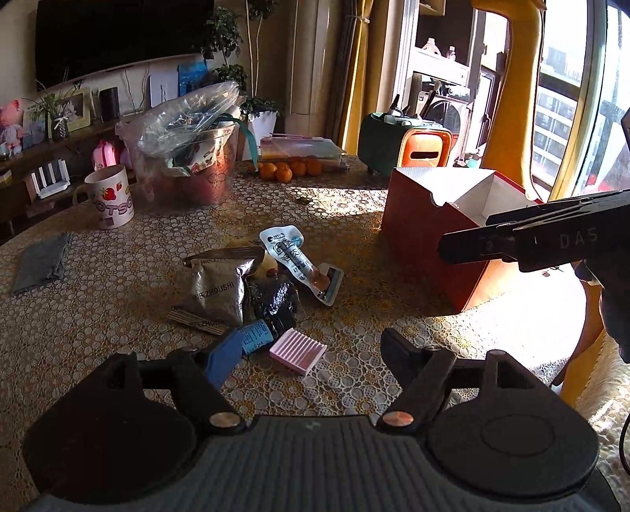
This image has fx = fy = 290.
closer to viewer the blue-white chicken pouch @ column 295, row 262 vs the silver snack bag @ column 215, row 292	silver snack bag
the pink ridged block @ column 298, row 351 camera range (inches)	11
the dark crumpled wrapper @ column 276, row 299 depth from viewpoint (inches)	12
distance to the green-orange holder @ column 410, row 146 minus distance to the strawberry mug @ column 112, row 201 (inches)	6
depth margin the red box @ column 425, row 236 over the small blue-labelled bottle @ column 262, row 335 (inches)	4
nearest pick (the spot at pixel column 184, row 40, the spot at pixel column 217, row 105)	spot at pixel column 217, row 105
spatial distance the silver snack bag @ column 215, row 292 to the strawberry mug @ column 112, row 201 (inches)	11
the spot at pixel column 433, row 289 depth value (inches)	15
